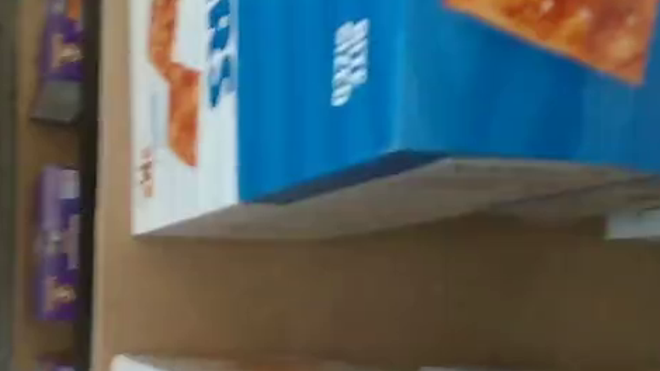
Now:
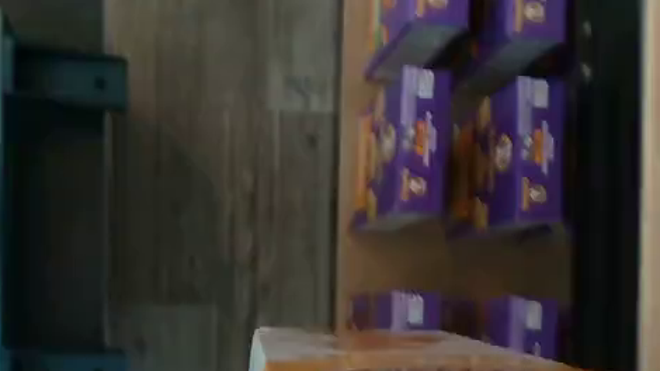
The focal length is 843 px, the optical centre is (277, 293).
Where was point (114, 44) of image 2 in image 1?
out of view
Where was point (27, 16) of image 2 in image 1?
out of view
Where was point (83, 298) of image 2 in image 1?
out of view
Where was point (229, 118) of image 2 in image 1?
out of view
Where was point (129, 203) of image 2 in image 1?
out of view
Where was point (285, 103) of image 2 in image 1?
out of view
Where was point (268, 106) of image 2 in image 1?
out of view
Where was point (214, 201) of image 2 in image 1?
out of view
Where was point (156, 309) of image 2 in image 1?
out of view
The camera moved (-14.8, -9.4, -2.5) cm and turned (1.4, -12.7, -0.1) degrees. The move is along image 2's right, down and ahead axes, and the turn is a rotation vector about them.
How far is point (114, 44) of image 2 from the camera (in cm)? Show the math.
Match in image 1: out of view, so can't triangulate
Depth ≈ 105.6 cm
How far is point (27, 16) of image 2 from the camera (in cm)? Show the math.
Match in image 1: out of view, so can't triangulate
Depth ≈ 71.1 cm
